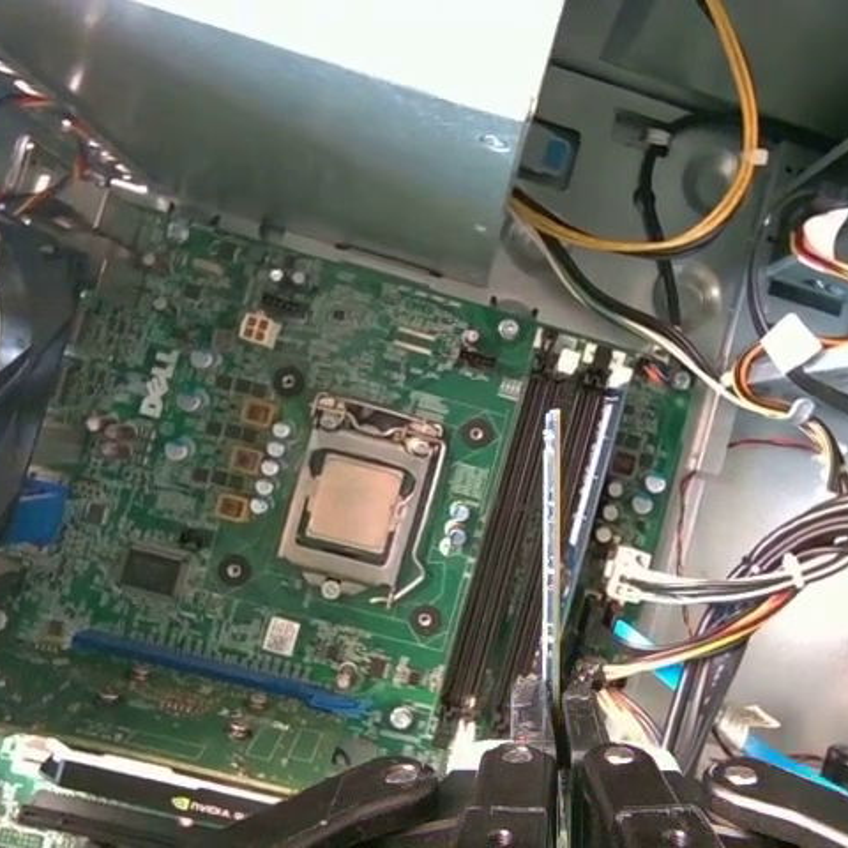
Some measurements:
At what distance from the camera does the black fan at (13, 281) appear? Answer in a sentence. From the viewpoint of this photo, the black fan at (13, 281) is 0.195 m away.
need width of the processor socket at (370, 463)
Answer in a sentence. Side to side, the width of the processor socket at (370, 463) is about 0.050 m.
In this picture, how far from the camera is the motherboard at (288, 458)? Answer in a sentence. The camera sees the motherboard at (288, 458) at a depth of 0.267 m.
